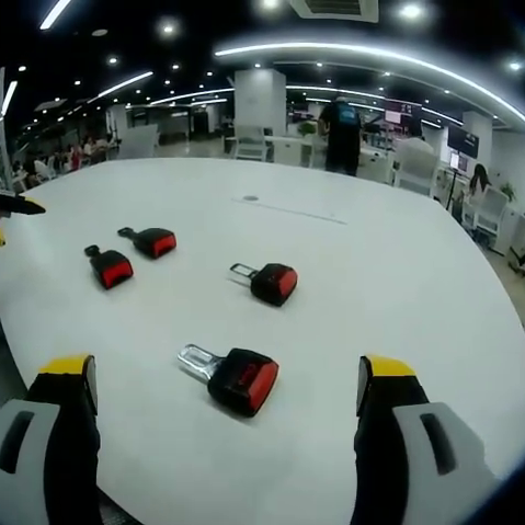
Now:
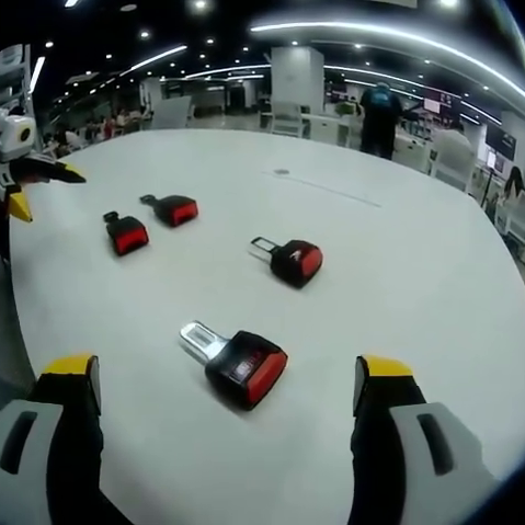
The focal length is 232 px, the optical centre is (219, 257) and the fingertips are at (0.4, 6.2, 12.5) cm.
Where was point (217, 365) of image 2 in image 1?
[218, 380]
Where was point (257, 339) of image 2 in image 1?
[249, 353]
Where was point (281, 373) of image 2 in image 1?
[274, 381]
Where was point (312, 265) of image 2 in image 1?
[289, 285]
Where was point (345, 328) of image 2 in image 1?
[325, 337]
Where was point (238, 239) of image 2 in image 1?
[217, 267]
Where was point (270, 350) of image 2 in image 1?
[262, 362]
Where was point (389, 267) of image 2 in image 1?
[360, 279]
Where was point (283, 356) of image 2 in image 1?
[274, 366]
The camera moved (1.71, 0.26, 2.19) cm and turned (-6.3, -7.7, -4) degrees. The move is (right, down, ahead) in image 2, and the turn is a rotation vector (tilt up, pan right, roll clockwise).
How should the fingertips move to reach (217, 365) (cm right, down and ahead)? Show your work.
In image 1: (218, 380)
Lens distortion: large, but it mostly cancels out here
With the camera's turn undone = (218, 380) rotated by (6.3, 7.7, 4) degrees = (241, 350)
Parallax in x = 241 − 217 = 24 px
Pixels from centre = 241 − 219 = 22 px
Depth = (focal length × move right − pixels from centre × move ahead) / parallax = (232 × 1.71 − 22 × 2.19) / 24 = (396.72 − 48.18) / 24 = 348.54 / 24 = 14.5 cm
Right of the camera ≈ -0.1 cm
Down from the camera ≈ 7.4 cm
From the fingertips = (right, down, depth) − fingertips = (-0.1, 7.4, 14.5) − (0.4, 6.2, 12.5) = (-0.5, 1.2, 2.0) cm
If I closed now, would that point be between the fingertips? no
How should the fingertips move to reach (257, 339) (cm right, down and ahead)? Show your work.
In image 1: (249, 353)
Lens distortion: small
With the camera's turn undone = (249, 353) rotated by (6.3, 7.7, 4) degrees = (274, 329)
Parallax in x = 274 − 257 = 17 px
Pixels from centre = 274 − 219 = 55 px
Depth = (focal length × move right − pixels from centre × move ahead) / parallax = (232 × 1.71 − 55 × 2.19) / 17 = (396.72 − 120.45) / 17 = 276.27 / 17 = 16.3 cm
Right of the camera ≈ 2.8 cm
Down from the camera ≈ 6.1 cm
From the fingertips = (right, down, depth) − fingertips = (2.8, 6.1, 16.3) − (0.4, 6.2, 12.5) = (2.4, -0.1, 3.8) cm
If I closed now, would that point be between the fingertips? no
